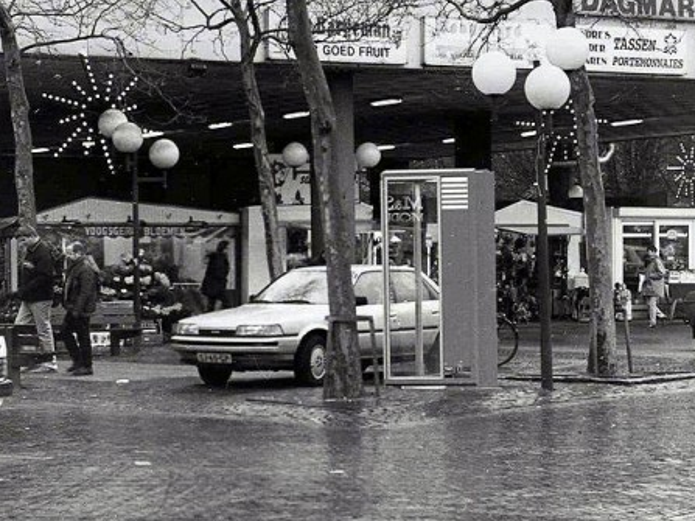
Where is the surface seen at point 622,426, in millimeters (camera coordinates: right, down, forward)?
(2516, 1521, 15826)

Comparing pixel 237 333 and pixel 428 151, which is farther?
pixel 428 151

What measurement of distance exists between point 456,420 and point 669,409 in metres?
2.35

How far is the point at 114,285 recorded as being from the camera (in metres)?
32.2

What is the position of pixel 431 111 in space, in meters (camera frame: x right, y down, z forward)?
(2.04, -3.62, 42.15)

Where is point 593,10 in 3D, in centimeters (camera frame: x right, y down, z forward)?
(471, -480, 3327)

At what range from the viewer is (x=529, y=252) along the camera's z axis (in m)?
44.9

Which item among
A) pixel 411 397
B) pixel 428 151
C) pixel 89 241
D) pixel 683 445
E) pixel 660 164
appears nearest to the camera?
pixel 683 445

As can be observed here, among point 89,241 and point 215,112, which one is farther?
point 215,112

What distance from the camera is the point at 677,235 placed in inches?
1739

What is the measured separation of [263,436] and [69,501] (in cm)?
439

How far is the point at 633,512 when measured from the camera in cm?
1056

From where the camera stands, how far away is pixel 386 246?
19312 mm

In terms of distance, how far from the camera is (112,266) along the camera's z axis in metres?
34.2

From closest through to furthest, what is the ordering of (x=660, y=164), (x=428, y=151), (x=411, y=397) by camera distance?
(x=411, y=397) → (x=428, y=151) → (x=660, y=164)

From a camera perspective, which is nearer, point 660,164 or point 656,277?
point 656,277

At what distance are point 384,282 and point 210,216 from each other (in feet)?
57.8

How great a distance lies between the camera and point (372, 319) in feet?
63.4

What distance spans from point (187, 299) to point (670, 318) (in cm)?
1490

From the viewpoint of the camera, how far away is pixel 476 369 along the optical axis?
19899mm

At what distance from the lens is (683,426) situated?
1577 centimetres

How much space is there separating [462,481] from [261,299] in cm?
1055

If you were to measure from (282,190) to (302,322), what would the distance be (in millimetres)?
21108
